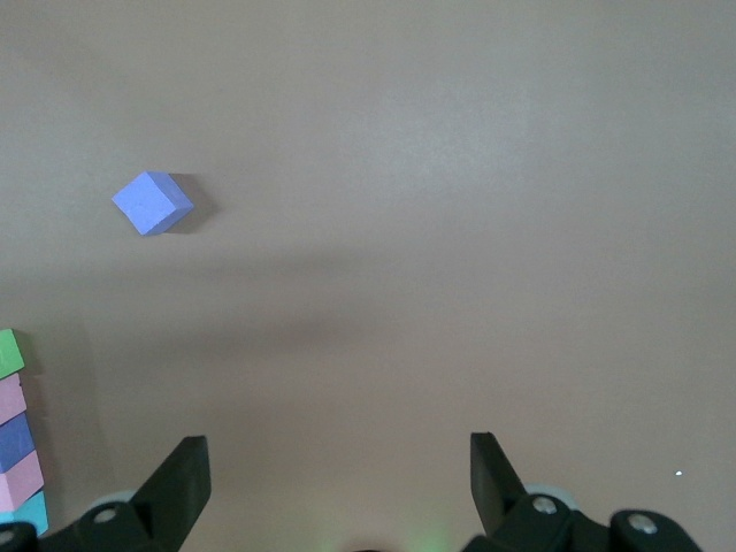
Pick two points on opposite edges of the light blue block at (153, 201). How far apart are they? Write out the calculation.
Real span ≈ 7.1 cm
Endpoints: (131, 220), (176, 184)
Span in the image = √((176 - 131)² + (220 - 184)²) = 58 px
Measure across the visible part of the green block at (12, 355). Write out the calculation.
Real span ≈ 6.2 cm
Endpoints: (12, 330), (12, 373)
Span in the image = 373 - 330 = 43 px
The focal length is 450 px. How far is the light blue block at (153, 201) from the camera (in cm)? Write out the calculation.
Distance = focal length · real span / span in the image = 450 · 7.1 / 58 = 55.1 cm
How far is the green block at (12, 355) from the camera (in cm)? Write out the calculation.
Distance = focal length · real span / span in the image = 450 · 6.2 / 43 = 64.9 cm
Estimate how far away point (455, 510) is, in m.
0.69
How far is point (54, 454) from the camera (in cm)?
68.4
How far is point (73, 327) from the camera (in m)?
0.65
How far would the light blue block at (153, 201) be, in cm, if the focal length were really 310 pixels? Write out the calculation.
Distance = focal length · real span / span in the image = 310 · 7.1 / 58 = 37.9 cm
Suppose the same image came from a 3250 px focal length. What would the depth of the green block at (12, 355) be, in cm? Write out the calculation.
Distance = focal length · real span / span in the image = 3250 · 6.2 / 43 = 468.6 cm
